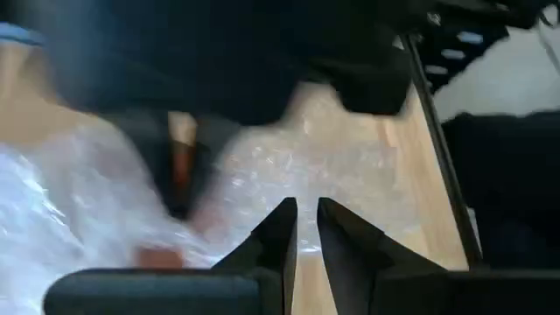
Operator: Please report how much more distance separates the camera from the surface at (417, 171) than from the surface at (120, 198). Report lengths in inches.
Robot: About 3.3 in
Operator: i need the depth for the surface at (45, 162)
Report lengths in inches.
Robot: About 9.2 in
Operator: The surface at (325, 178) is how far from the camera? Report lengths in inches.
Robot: About 11.5 in
